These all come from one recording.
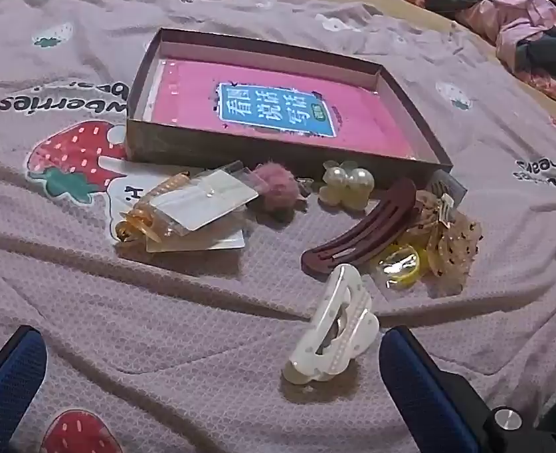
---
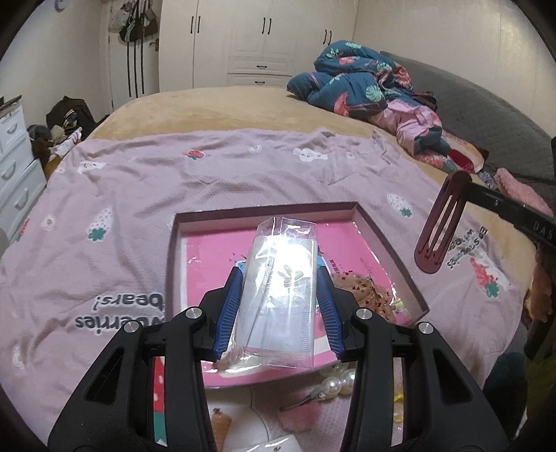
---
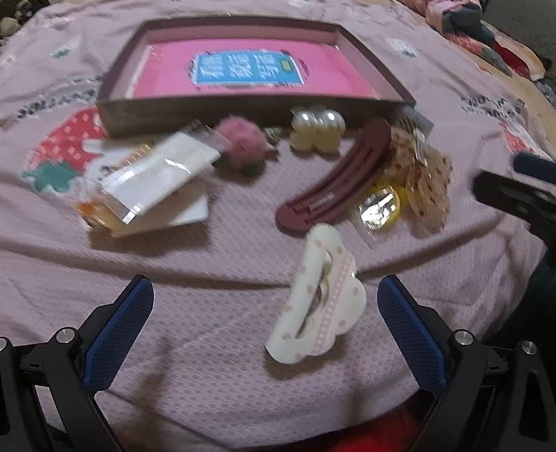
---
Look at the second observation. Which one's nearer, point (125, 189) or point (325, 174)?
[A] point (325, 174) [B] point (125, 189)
B
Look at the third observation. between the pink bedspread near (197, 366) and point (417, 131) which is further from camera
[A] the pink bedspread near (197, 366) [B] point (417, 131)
B
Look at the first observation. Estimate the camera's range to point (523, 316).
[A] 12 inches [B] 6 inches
A
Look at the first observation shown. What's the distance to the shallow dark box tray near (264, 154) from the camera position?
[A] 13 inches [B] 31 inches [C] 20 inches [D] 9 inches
A
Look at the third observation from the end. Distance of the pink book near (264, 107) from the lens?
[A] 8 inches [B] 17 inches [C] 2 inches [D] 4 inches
B
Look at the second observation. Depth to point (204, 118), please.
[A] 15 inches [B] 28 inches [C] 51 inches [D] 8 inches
B
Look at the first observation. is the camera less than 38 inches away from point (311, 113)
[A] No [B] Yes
B
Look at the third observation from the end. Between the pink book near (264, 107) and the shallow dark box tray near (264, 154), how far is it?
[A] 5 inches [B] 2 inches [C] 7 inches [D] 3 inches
A
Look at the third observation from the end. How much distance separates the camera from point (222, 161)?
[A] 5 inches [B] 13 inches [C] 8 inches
B
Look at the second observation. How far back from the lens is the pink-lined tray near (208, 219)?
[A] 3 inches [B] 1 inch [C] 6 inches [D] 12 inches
D
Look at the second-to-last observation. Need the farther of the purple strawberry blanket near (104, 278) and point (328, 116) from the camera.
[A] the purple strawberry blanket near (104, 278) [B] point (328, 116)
B
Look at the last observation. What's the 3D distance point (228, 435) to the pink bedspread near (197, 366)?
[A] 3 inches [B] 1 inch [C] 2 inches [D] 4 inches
C
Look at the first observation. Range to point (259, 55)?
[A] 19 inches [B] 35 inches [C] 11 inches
A
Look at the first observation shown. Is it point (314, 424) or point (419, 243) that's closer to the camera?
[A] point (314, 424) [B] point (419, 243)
A
